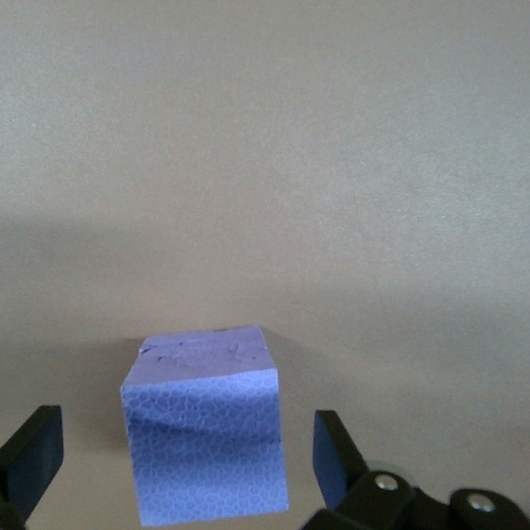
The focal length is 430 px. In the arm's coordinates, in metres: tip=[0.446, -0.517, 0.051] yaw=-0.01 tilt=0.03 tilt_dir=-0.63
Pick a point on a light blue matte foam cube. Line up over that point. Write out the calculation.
Light blue matte foam cube: pixel (198, 391)
Spot straight below the gripper: (188, 431)
Offset right in the picture ≈ 0.004 m
Offset up in the picture ≈ 0.018 m
Picture right, in the arm's axes = (cos(yaw), sin(yaw)) = (cos(-0.01), sin(-0.01)) = (1.000, -0.010)
Picture up, in the arm's axes = (-sin(yaw), cos(yaw)) = (0.010, 1.000)
Move = offset right × picture right + offset up × picture up = 0.004 × (1.000, -0.010) + 0.018 × (0.010, 1.000) = (0.004, 0.018) m
Goal = tip + move = (0.446, -0.517) + (0.004, 0.018) = (0.450, -0.499) m
Length of the move = √(0.004² + 0.018²) = 0.018 m
Lined up before the move (within 0.02 m)? 0.018 < 0.02, so yes
